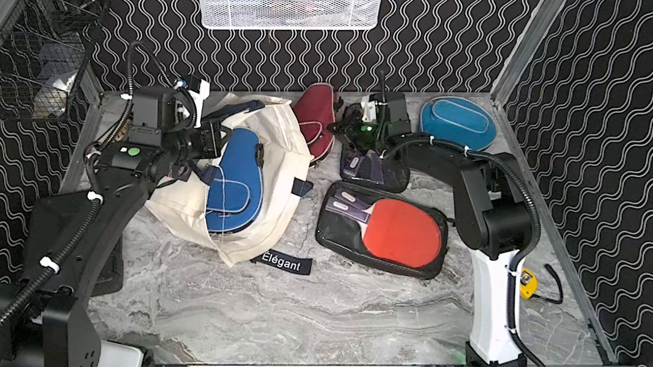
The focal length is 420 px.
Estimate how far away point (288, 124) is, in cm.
90.6
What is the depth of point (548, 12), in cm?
102.1
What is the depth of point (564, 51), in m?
0.997
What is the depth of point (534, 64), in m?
1.113
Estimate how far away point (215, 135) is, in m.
0.717
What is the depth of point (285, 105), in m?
0.871
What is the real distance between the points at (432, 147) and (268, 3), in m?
0.494
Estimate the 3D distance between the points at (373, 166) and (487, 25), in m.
0.473
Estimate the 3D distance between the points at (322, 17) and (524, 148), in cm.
69.1
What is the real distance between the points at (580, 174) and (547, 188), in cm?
13.1
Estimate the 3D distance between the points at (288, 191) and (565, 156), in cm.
64.5
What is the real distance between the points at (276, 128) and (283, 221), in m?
0.207
